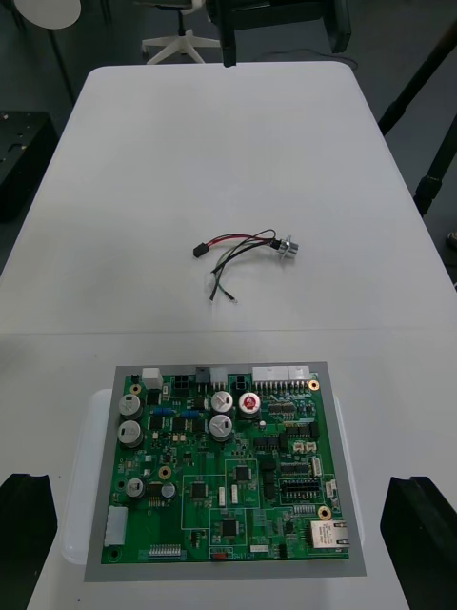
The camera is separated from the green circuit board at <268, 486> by 28.4 cm.
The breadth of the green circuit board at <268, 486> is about 17.2 cm.
